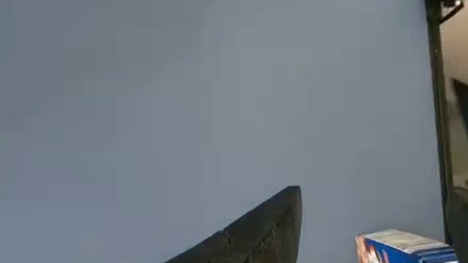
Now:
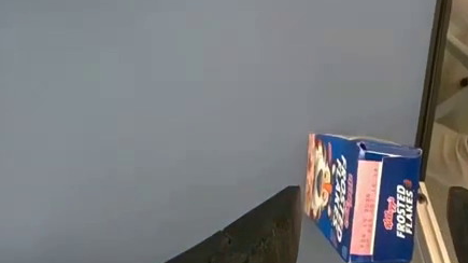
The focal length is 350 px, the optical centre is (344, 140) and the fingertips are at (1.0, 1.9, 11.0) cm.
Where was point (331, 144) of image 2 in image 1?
[387, 253]
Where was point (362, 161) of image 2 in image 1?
out of view
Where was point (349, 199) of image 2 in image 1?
out of view
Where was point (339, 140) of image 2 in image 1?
[395, 251]
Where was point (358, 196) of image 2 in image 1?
out of view
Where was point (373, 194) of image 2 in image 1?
out of view
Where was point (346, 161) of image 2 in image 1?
out of view
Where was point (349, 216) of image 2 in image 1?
out of view
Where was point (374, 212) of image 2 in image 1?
out of view
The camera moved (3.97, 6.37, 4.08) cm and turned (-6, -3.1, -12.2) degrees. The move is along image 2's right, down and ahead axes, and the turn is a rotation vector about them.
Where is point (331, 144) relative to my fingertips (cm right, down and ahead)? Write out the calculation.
In image 1: (387, 253)
Lens distortion: small
Without the rotation = (387, 253) rotated by (6, 3.1, 12.2) degrees = (384, 223)
Disparity in y = 223 - 144 = 79 px
Pixels from centre = 223 - 140 = 83 px
Depth = (focal length * move down - pixels from centre * move ahead) / disparity = (350 * 6.37 - 83 * 4.08) / 79 = (2229.5 - 338.64) / 79 = 1890.86 / 79 = 23.9 cm
Right of the camera = (x - centre x) * depth / focal length = (331 - 344) * 23.9 / 350 = -0.9 cm
Down from the camera = (y - centre y) * depth / focal length = (144 - 140) * 23.9 / 350 = 0.3 cm
From the fingertips = (right, down, depth) - fingertips = (-0.9, 0.3, 23.9) - (1.0, 1.9, 11.0) = (-1.9, -1.6, 12.9) cm
Between the fingers? no
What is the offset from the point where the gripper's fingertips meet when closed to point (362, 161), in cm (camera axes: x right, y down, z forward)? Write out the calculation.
In image 1: out of view, so can't triangulate
Depth by eye: about 19.3 cm
Right of the camera = (x - centre x) * depth / focal length = (362 - 344) * 19.3 / 350 = 1.0 cm
Down from the camera = (y - centre y) * depth / focal length = (161 - 140) * 19.3 / 350 = 1.2 cm
From the fingertips = (right, down, depth) - fingertips = (1.0, 1.2, 19.3) - (1.0, 1.9, 11.0) = (0.0, -0.7, 8.3) cm
Between the fingers? no
